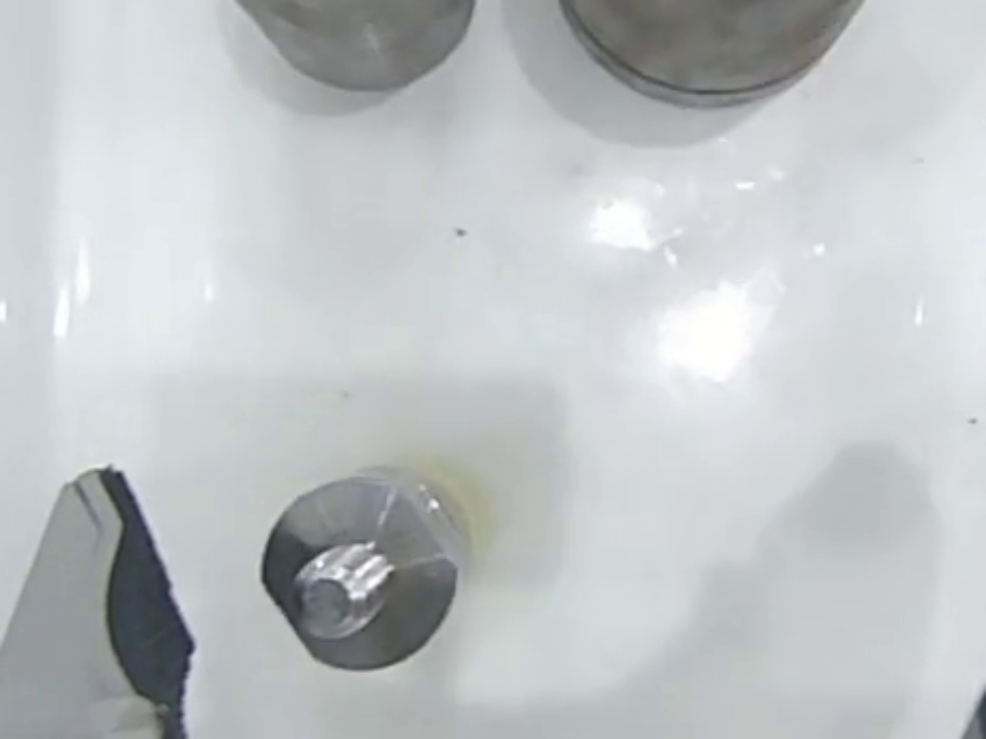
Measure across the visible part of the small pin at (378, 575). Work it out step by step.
Real span: about 2.4 cm
Opposite edges: (315, 487), (426, 643)
Span in the image = sqrt((426 - 315)^2 + (643 - 487)^2) = 191 px
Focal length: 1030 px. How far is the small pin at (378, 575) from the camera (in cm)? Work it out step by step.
Depth = focal length * real span / span in the image = 1030 * 2.4 / 191 = 12.9 cm
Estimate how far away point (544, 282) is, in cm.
17.5
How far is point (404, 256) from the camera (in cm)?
17.4
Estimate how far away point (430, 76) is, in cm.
17.3
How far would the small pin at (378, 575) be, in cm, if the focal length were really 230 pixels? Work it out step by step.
Depth = focal length * real span / span in the image = 230 * 2.4 / 191 = 2.9 cm
